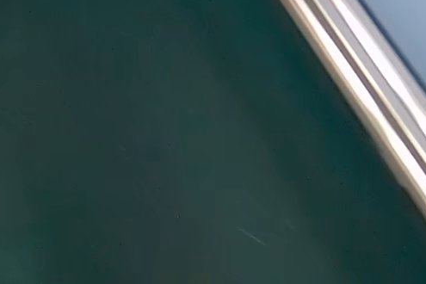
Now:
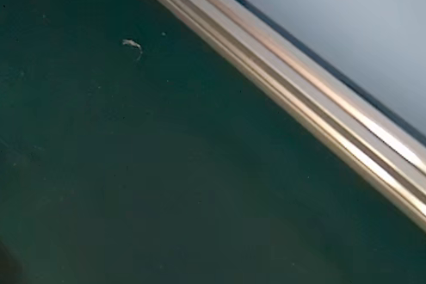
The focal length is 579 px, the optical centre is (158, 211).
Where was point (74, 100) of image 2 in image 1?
out of view
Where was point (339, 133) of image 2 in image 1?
[337, 51]
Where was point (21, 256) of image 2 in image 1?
out of view
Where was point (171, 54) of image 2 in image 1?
out of view
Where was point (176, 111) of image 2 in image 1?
out of view
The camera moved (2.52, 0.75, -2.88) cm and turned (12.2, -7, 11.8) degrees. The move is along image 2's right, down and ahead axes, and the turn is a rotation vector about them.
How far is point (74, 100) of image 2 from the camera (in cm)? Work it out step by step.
Same point in image 1: out of view, so can't triangulate
Depth ~ 58.0 cm
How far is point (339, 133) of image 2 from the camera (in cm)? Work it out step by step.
Same point in image 1: (337, 51)
Lens distortion: small, but non-square pixels can throw off triangulation
Depth ~ 44.1 cm
